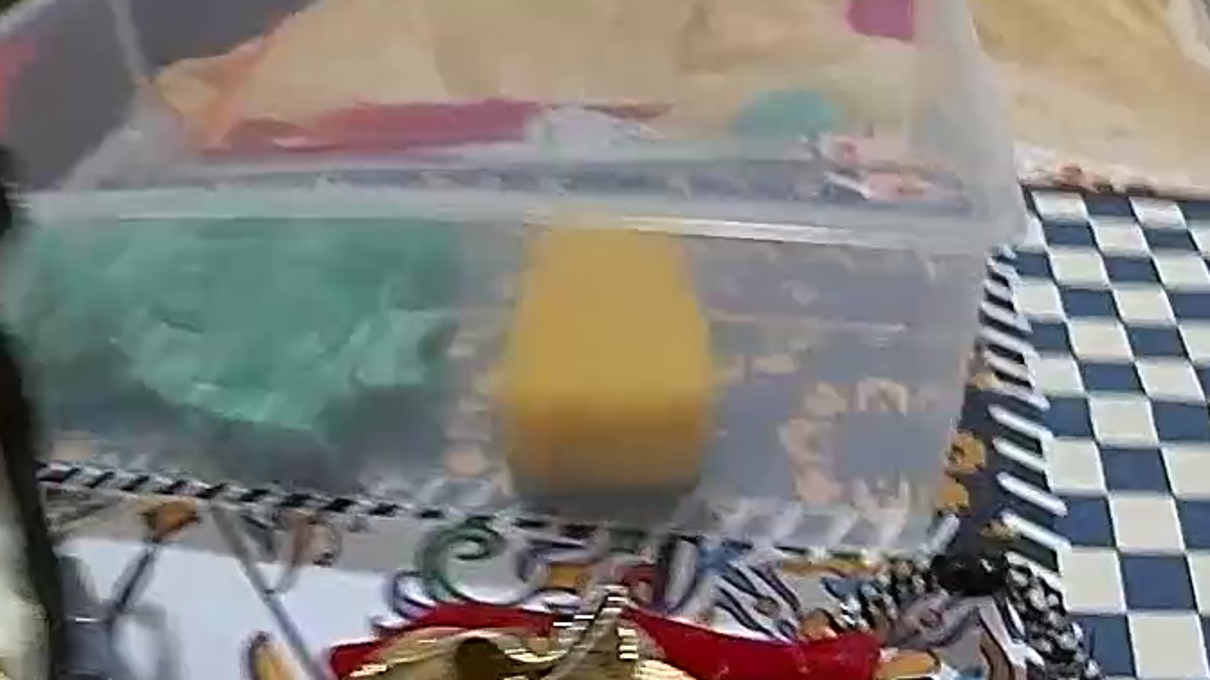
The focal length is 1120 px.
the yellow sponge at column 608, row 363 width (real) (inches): 1.4
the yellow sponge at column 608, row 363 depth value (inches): 7.2
